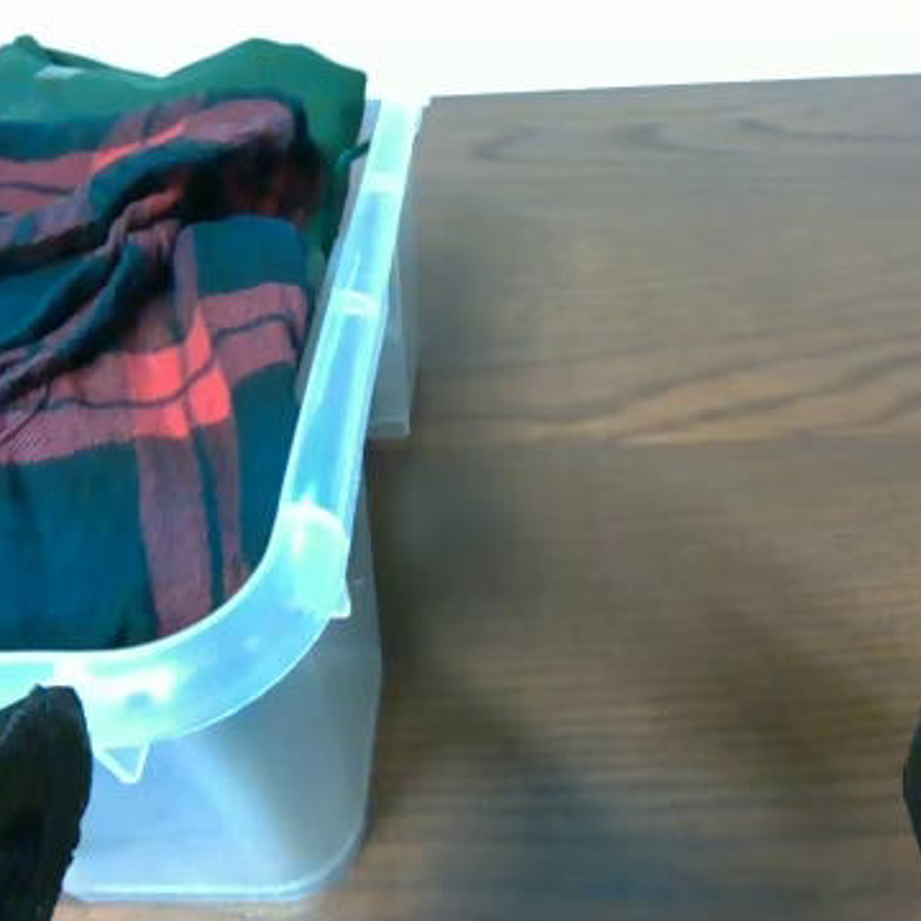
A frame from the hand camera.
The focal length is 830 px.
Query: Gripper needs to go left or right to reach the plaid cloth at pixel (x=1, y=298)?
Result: left
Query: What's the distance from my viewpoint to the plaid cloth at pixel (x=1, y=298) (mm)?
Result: 188mm
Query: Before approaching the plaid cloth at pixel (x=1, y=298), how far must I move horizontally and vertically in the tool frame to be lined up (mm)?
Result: left by 114mm, up by 26mm
